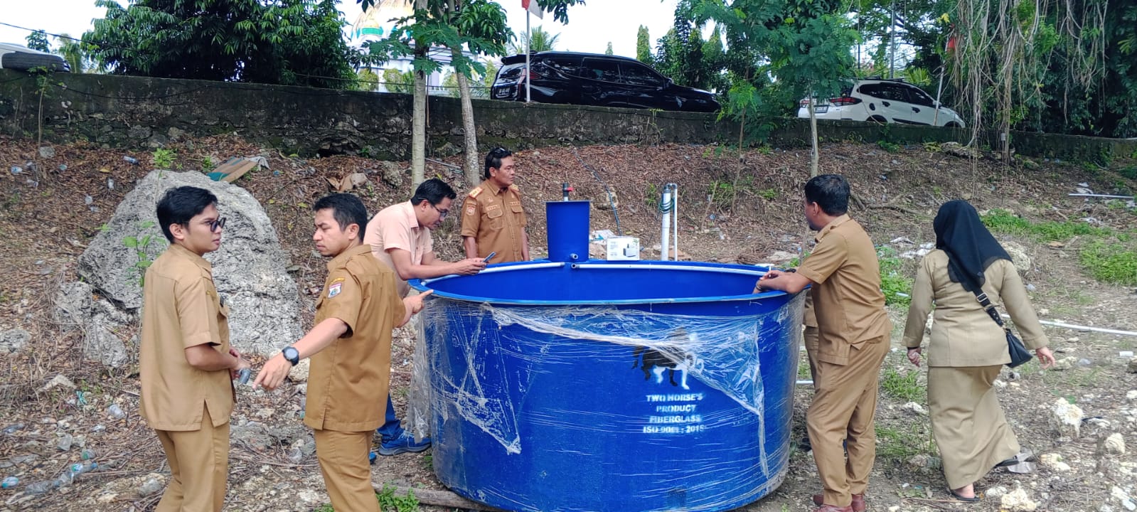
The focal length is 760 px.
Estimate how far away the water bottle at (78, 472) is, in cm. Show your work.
Edge pixels: (55, 484), (95, 462)
Actual span ≈ 22.5 cm
Span in the image = √((95 - 55)² + (484 - 462)²) = 46 px
Depth = focal length · actual span / span in the image = 760 · 22.5 / 46 = 371.7 cm
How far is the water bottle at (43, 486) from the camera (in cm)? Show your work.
Edge pixels: (24, 491), (57, 484)
Actual span ≈ 16.1 cm
Span in the image = √((57 - 24)² + (491 - 484)²) = 34 px
Depth = focal length · actual span / span in the image = 760 · 16.1 / 34 = 359.9 cm
